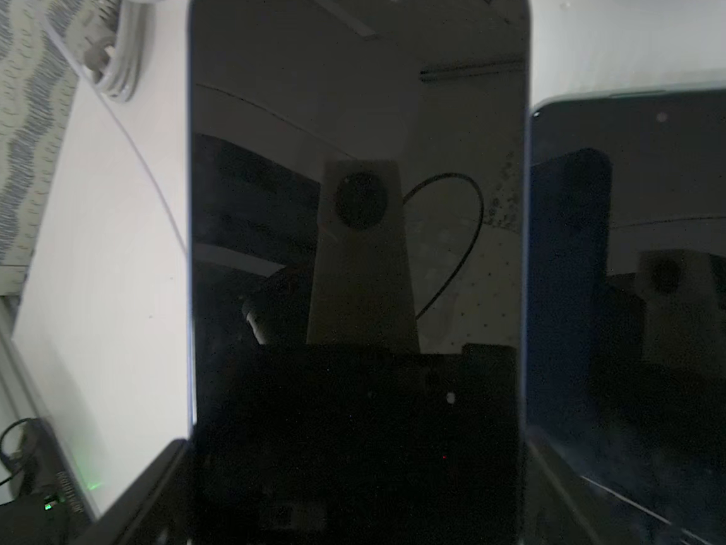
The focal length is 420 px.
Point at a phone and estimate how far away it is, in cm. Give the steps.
Pixel: (359, 74)
Opposite edges: (190, 281), (522, 281)
Span in the image = 522 - 190 = 332 px
Physical span: about 6.5 cm
Depth = focal length * physical span / span in the image = 420 * 6.5 / 332 = 8.2 cm
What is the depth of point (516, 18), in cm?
7.9
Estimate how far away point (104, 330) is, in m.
0.35
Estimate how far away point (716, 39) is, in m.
0.14
